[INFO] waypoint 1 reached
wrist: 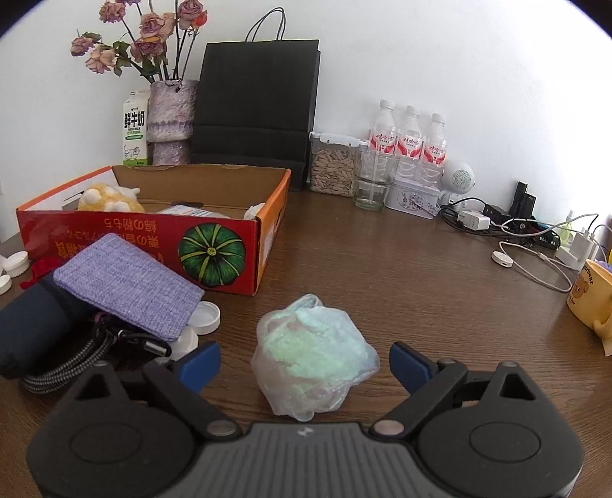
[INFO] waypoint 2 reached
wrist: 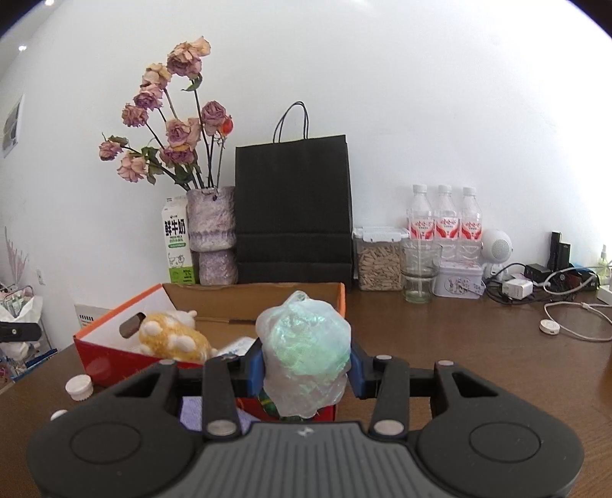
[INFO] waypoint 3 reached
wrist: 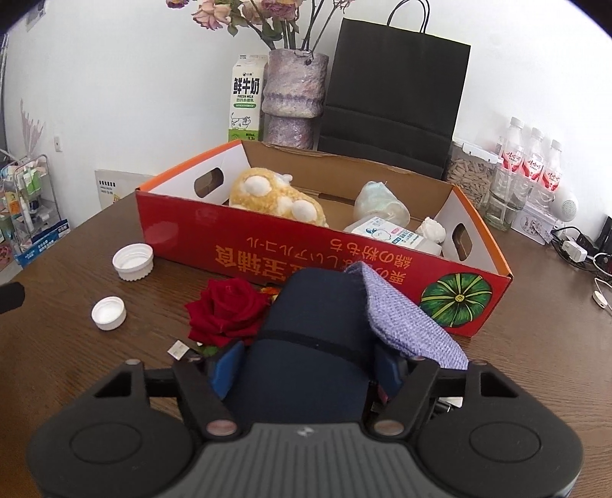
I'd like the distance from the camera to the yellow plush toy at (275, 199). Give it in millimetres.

270 millimetres

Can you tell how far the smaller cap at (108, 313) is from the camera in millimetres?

187 millimetres

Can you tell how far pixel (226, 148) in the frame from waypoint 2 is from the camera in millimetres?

687 millimetres

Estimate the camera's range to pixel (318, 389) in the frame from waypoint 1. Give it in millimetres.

129 millimetres

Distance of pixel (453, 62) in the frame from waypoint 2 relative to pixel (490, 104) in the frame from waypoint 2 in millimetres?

143 millimetres

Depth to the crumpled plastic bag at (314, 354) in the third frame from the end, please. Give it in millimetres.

135 millimetres

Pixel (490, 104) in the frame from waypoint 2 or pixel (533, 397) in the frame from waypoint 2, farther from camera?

pixel (490, 104) in the frame from waypoint 2

